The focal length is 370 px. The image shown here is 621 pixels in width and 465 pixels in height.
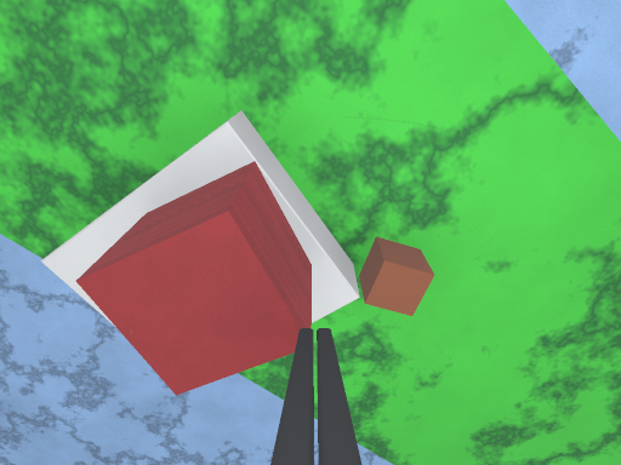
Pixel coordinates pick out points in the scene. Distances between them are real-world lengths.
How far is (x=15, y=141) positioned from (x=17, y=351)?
0.146 metres

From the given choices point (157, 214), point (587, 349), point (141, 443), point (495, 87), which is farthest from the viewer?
point (141, 443)

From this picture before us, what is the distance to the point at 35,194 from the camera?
0.200 meters

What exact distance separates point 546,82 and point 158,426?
32.7cm

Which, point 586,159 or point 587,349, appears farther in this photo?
point 587,349

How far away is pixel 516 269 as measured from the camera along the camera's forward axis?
0.219m

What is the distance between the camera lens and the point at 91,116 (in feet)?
0.598

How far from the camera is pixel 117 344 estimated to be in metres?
0.245

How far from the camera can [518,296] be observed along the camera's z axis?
0.227 m

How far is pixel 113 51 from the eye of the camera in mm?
170

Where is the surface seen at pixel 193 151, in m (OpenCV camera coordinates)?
(-0.048, -0.033, 0.155)

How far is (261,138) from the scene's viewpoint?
0.184 meters

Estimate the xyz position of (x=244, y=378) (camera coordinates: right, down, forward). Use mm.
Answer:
(-45, 100, 257)

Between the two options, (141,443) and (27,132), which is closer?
(27,132)

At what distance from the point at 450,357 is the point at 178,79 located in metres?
0.231

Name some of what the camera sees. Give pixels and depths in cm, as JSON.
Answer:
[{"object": "block", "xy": [394, 276], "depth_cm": 18.9}, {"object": "cube", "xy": [208, 282], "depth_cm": 11.7}]

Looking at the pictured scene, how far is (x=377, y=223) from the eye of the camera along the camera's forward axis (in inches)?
8.12

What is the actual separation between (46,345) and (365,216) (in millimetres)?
223
